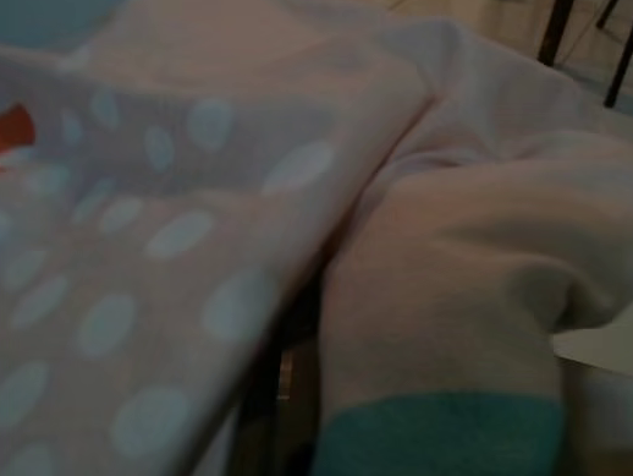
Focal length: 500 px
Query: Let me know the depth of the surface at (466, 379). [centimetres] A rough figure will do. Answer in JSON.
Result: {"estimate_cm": 6}
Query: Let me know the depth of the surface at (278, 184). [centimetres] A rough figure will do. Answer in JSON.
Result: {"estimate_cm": 8}
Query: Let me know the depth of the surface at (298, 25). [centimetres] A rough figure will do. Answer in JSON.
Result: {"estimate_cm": 13}
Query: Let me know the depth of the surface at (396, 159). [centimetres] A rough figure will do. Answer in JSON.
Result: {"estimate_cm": 8}
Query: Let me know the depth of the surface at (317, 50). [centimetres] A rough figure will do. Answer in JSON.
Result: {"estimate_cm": 10}
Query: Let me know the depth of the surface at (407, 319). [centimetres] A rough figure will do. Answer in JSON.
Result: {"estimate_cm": 6}
